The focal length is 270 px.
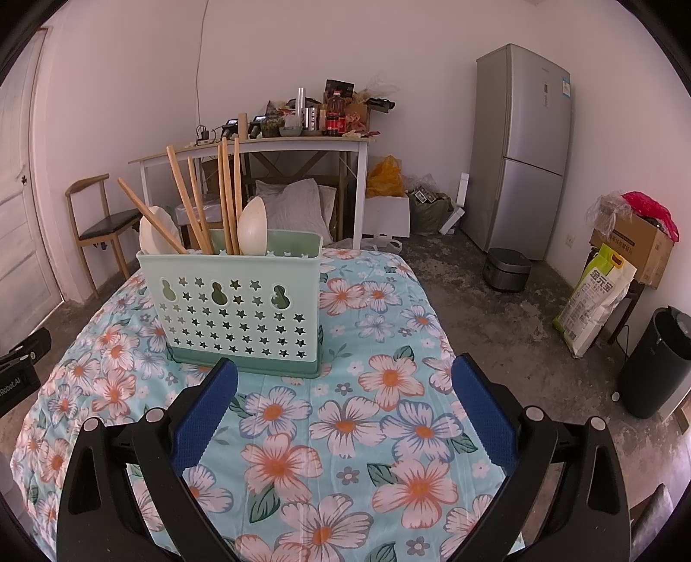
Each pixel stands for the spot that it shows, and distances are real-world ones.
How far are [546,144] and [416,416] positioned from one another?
6.693 feet

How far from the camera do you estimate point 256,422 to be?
220 millimetres

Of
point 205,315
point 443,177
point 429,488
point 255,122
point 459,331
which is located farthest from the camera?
point 443,177

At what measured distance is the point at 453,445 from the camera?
19.5cm

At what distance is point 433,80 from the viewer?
5.308 feet

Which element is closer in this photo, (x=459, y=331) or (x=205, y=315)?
(x=205, y=315)

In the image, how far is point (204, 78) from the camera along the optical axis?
1705 millimetres

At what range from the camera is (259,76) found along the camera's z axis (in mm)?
1712

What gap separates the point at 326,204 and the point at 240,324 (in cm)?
144.3

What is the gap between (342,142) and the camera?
0.892 metres

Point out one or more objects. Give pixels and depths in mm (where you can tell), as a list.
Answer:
- mint-green utensil holder (242, 311): 235 mm
- floral tablecloth (346, 432): 215 mm
- rice bag (598, 298)
- white desk (259, 147): 922 mm
- grey fridge (523, 147): 1306 mm

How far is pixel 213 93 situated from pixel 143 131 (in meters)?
0.846

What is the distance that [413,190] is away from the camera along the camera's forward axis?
6.443 feet

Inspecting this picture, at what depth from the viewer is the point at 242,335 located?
9.91 inches

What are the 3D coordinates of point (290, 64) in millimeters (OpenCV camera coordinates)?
(-443, -1886, 1647)

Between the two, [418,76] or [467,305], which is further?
[418,76]

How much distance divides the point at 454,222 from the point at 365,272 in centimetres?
191.5

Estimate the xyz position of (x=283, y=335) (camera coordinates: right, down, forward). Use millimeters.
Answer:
(-57, 48, 251)
